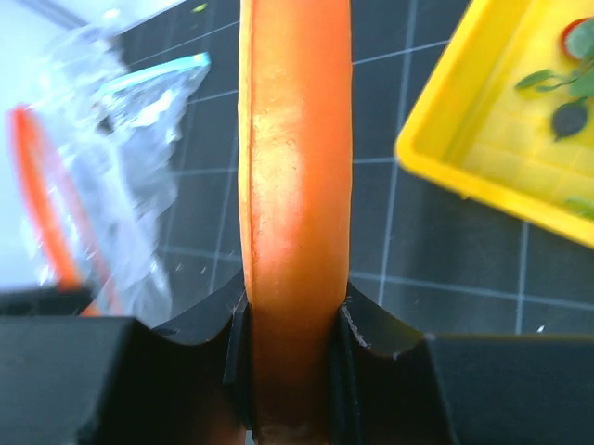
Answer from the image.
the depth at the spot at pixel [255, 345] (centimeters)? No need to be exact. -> Around 9 cm
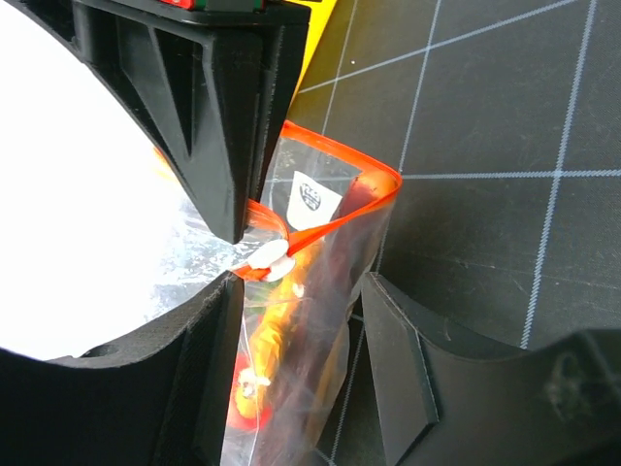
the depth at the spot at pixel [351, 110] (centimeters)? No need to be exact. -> Around 35 cm
